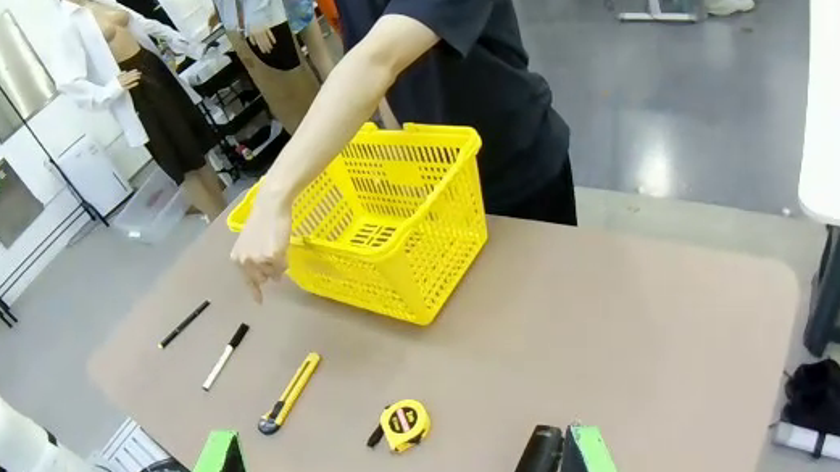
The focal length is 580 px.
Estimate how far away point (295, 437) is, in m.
0.78
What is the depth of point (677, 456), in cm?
55.0
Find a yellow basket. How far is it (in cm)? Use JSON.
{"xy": [365, 264], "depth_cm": 73.9}
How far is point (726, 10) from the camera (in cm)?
287.4
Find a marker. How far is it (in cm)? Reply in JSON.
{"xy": [242, 329], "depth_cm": 98.5}
